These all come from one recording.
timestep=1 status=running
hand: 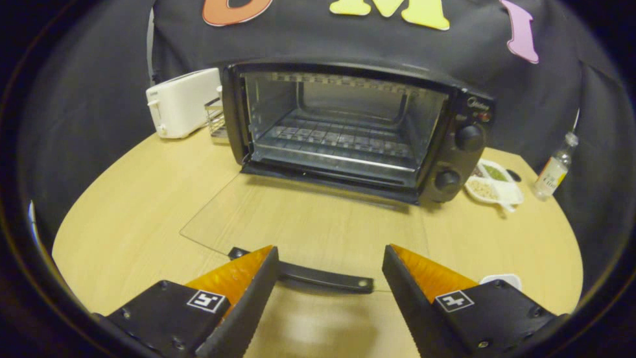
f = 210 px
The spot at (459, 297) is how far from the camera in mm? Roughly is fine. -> 60
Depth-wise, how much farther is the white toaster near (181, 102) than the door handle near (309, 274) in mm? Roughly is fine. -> 214
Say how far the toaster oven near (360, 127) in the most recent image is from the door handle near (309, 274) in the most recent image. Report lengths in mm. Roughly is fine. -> 320
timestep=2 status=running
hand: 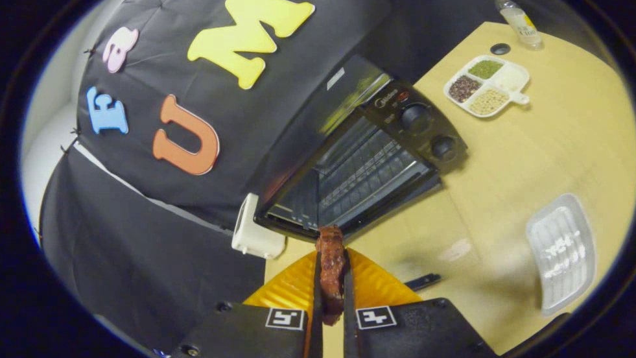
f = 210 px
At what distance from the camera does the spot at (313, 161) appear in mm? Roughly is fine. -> 261
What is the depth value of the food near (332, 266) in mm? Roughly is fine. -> 111
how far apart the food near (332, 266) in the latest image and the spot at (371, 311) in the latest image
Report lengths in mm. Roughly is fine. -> 46
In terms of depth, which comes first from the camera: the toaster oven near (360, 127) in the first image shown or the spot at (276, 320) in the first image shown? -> spot at (276, 320) in the first image shown
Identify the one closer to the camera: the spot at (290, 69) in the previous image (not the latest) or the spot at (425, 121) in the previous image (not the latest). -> spot at (290, 69) in the previous image (not the latest)
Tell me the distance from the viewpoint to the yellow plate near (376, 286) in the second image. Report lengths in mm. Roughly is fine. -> 92
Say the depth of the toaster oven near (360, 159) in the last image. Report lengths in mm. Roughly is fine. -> 441
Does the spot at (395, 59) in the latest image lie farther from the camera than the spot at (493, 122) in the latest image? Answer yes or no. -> yes
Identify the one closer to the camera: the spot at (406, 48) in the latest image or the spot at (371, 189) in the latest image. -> spot at (371, 189) in the latest image
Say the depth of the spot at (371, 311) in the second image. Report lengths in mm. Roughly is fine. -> 67
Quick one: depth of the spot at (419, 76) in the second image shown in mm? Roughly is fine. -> 512
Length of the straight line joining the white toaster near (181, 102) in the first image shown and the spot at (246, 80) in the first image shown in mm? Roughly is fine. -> 284
